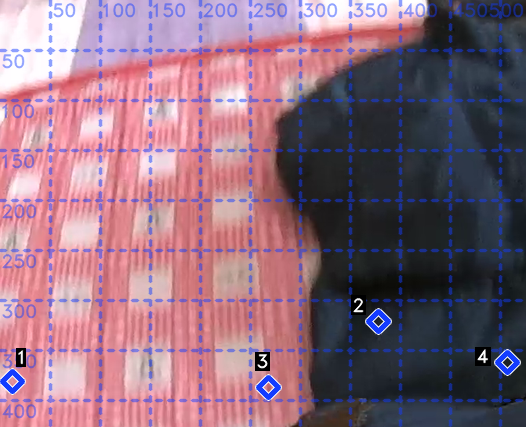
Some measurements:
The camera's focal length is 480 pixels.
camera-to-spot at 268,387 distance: 329 millimeters
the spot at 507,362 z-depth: 295 millimeters
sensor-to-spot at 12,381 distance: 342 millimeters
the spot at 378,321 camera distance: 331 millimeters
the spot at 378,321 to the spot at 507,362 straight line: 95 millimeters
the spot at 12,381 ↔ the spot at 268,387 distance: 206 millimeters
